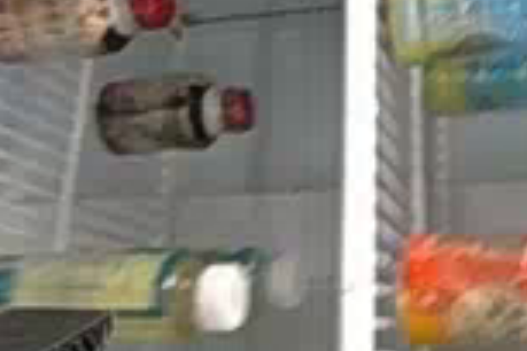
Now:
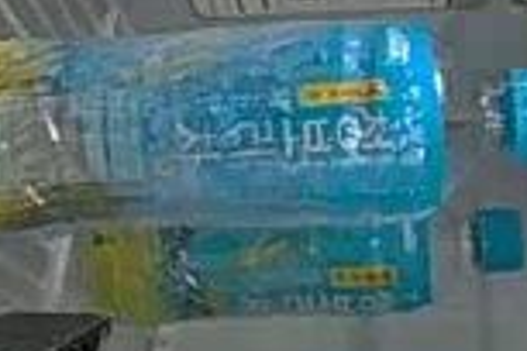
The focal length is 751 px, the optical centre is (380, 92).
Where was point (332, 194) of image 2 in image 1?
out of view
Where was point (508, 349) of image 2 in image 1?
out of view
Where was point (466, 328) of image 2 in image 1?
out of view
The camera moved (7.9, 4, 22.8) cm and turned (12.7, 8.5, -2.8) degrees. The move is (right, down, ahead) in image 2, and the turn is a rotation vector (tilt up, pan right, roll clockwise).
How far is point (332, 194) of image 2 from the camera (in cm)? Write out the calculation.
Match in image 1: out of view, so can't triangulate
Depth ~ 22.0 cm
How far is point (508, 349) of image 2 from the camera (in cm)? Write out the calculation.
Match in image 1: out of view, so can't triangulate
Depth ~ 48.6 cm
